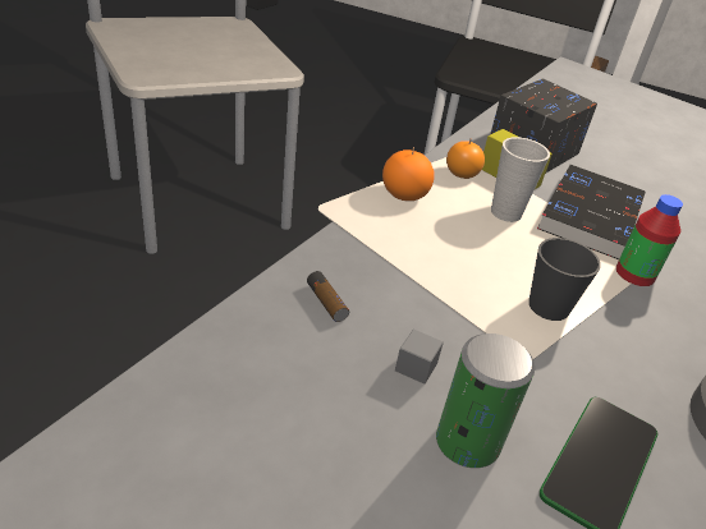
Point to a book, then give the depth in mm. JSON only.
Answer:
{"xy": [592, 211], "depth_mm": 980}

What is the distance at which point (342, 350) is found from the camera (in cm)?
72.6

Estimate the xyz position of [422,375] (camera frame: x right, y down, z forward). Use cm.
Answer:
(7.3, 11.6, 69.3)

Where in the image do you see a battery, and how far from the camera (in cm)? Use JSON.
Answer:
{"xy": [328, 297], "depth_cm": 76.4}

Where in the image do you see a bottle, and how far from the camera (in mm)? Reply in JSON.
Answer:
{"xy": [650, 242], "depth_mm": 847}

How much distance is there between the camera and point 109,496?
1.845ft

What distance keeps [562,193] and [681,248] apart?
19.8 cm

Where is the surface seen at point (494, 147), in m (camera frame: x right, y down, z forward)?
(0.223, -0.184, 1.054)

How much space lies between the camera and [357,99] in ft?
9.10

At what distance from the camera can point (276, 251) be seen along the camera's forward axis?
6.255ft

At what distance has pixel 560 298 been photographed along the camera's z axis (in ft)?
2.55

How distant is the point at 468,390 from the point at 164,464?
27.3 centimetres

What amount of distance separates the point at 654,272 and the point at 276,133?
5.832 ft

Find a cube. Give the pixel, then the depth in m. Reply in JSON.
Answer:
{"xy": [418, 355], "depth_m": 0.682}

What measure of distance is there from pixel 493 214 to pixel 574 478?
0.47m

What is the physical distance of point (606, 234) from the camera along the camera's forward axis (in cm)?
93.3

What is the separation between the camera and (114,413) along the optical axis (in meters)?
0.63

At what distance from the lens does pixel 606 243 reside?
3.049 feet
